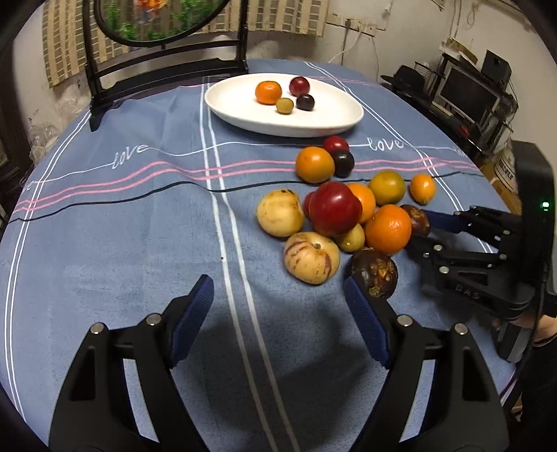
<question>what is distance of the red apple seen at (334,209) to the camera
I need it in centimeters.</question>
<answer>13.9 centimeters</answer>
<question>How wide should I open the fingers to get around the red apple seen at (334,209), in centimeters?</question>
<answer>3.8 centimeters</answer>
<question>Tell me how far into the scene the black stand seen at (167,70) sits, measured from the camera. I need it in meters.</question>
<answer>0.327 meters</answer>
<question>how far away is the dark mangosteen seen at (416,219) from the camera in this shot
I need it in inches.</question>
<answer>6.6 inches</answer>
